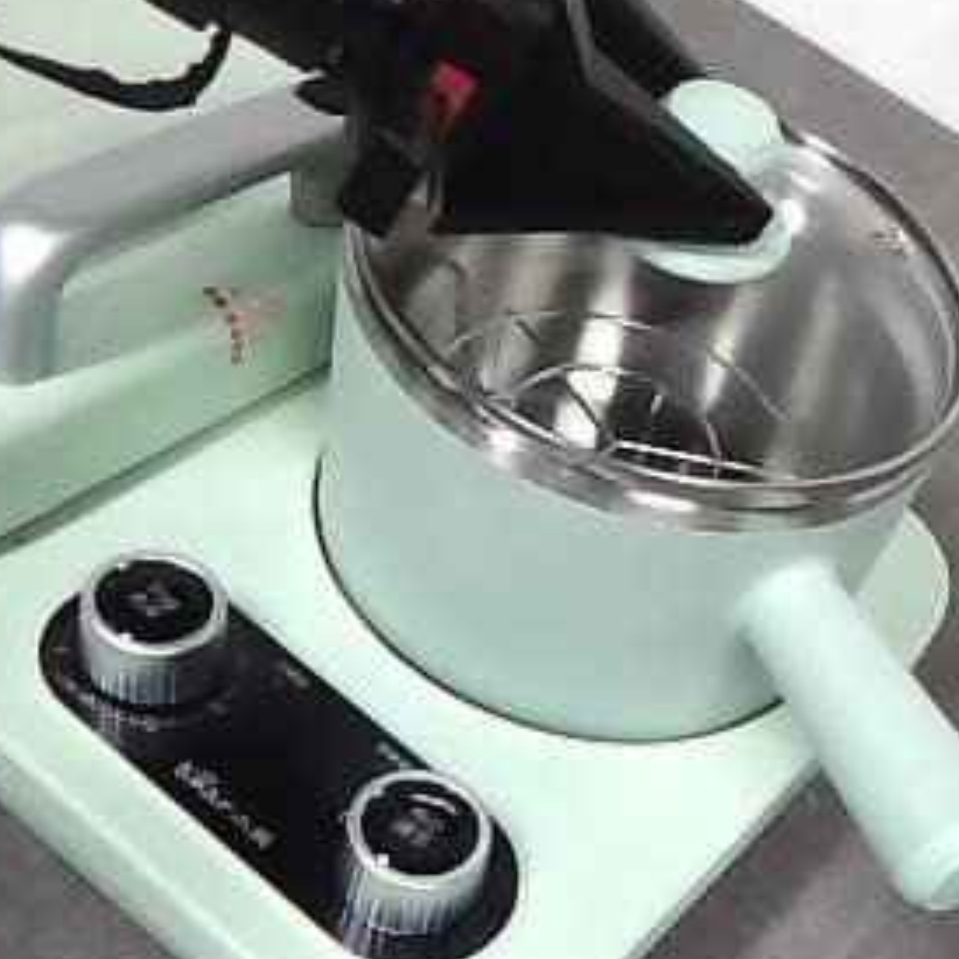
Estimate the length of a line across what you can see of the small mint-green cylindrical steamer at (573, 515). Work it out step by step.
Physical size ≈ 15.0 cm
Edges: (325, 539), (918, 484)
Size in pixels = sqrt((918 - 325)^2 + (539 - 484)^2) = 596 px
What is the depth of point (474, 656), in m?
0.39
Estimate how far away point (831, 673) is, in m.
0.35
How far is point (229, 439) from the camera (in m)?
0.43
